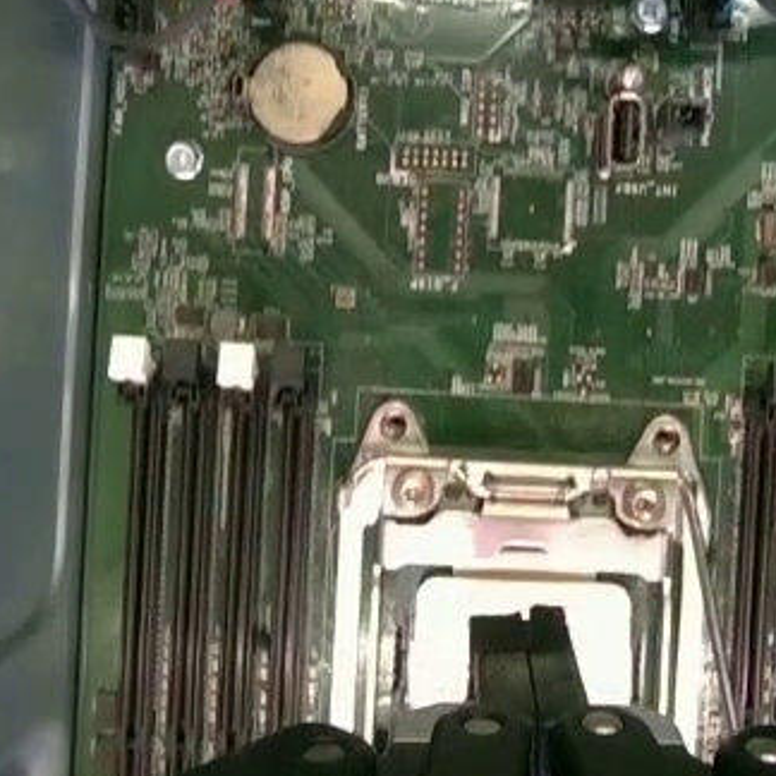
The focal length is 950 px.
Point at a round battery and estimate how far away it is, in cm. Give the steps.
Location: (295, 92)
Edges: (275, 47), (323, 143)
Apparent span = √((323 - 275)² + (143 - 47)²) = 107 px
Actual span ≈ 2.2 cm
Distance = focal length × actual span / apparent span = 950 × 2.2 / 107 = 19.5 cm
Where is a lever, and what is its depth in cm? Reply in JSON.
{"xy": [710, 607], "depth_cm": 19.3}
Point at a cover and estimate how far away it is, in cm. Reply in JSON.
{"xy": [523, 496], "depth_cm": 19.0}
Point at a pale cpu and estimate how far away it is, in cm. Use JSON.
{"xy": [425, 640], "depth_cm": 18.7}
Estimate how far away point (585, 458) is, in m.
0.194
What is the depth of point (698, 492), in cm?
19.4
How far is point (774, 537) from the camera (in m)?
0.193
